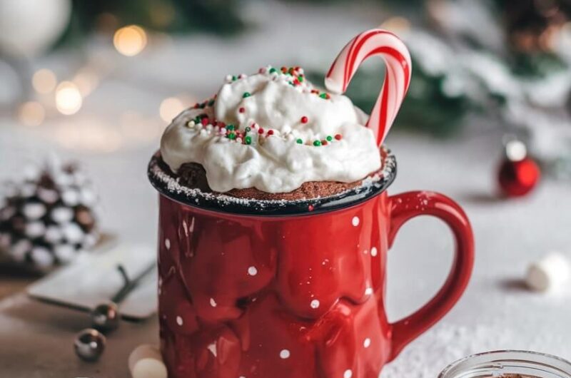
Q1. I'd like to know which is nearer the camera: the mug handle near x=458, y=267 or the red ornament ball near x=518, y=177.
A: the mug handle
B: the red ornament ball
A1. A

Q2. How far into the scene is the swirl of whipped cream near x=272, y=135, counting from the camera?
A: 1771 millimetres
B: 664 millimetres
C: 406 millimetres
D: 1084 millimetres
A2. C

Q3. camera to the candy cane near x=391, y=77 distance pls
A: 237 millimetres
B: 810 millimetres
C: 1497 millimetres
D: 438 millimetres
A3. D

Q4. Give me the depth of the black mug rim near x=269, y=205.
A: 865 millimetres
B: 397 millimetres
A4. B

